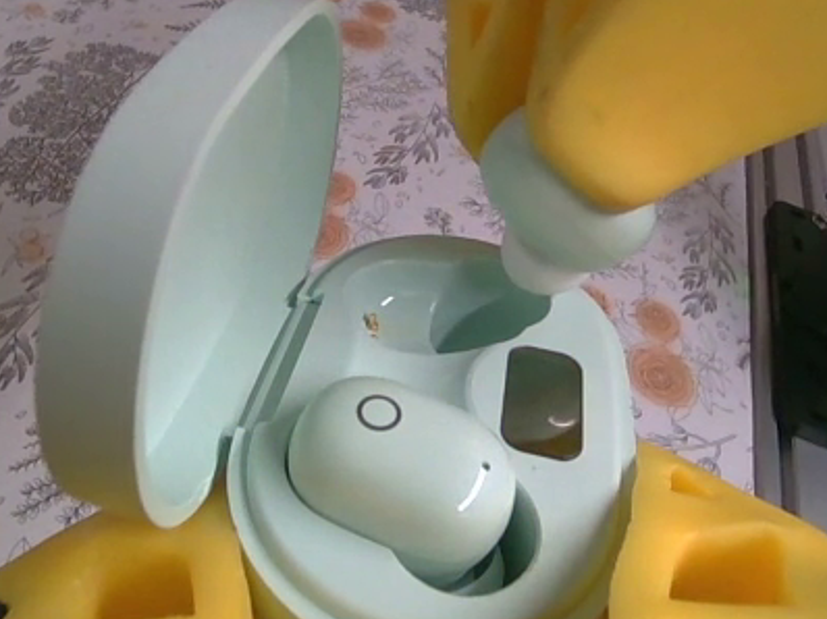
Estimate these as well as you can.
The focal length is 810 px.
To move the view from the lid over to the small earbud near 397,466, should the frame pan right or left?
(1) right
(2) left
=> (1) right
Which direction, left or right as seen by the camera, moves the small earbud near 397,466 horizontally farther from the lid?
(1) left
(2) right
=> (2) right
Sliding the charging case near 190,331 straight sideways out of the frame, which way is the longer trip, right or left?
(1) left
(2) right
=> (2) right
